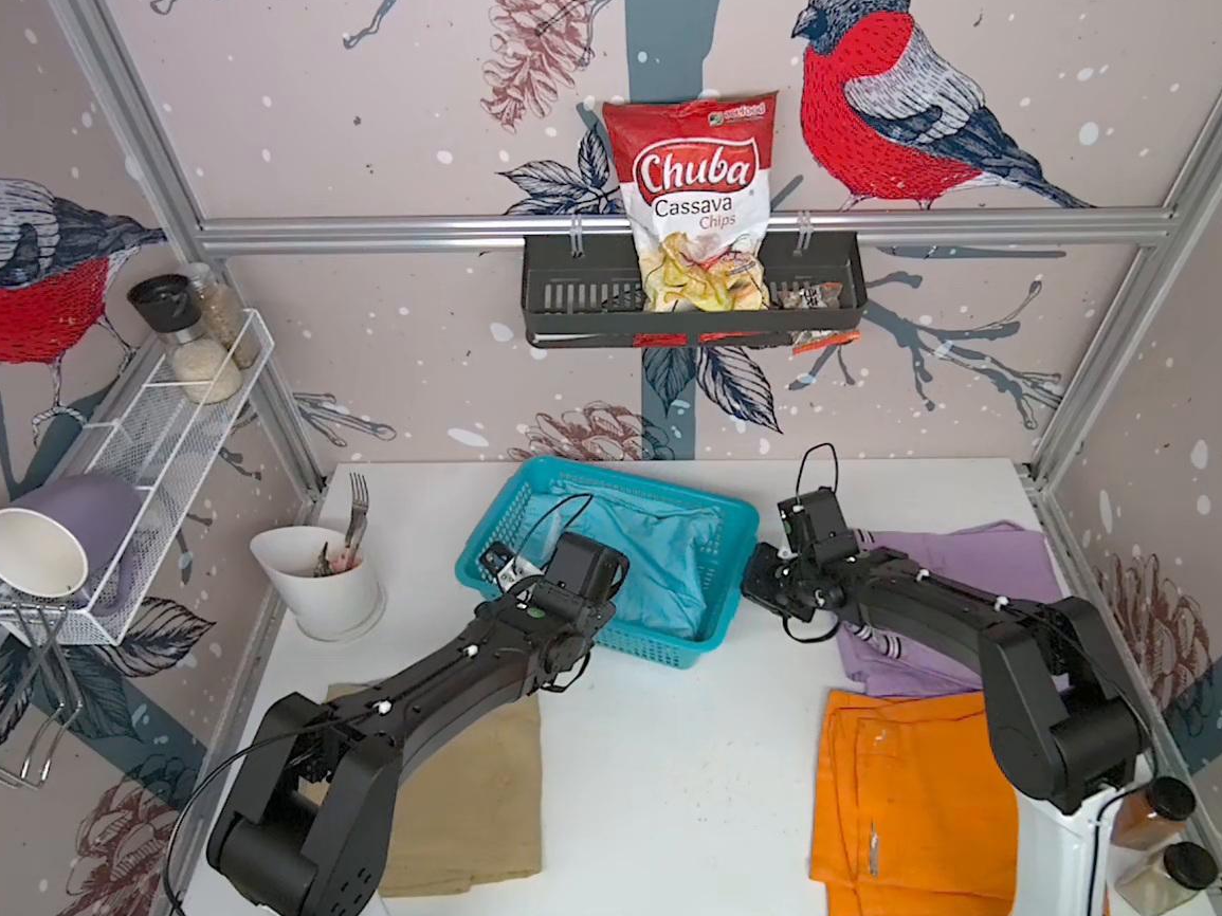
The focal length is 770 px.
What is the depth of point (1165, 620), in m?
1.003
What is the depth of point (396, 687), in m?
0.535
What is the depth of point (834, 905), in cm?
81.8
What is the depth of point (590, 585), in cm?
72.7
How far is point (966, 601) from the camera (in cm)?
63.4
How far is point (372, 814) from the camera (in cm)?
46.4
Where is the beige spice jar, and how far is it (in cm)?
(1173, 879), 75.0 cm
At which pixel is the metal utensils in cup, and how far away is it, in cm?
(347, 556), 102.0 cm
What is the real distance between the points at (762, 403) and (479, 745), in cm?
66.5
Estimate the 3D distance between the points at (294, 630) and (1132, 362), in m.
1.202
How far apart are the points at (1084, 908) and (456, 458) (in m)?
1.009
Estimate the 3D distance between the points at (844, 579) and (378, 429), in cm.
81.0
